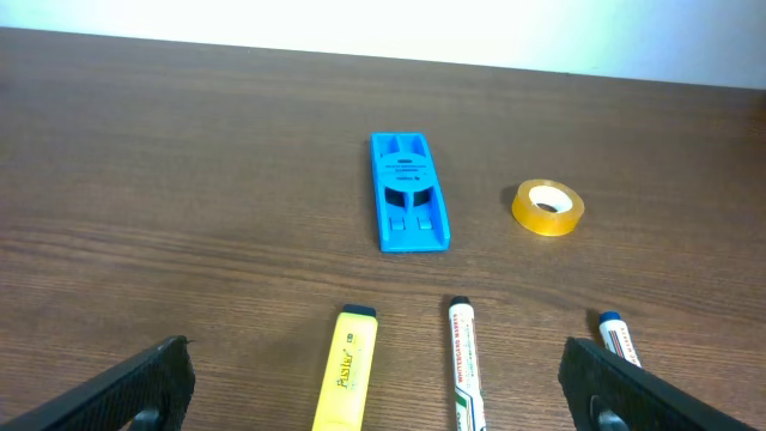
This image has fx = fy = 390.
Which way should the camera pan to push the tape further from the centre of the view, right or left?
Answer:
left
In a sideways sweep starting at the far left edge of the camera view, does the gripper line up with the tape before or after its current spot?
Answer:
after
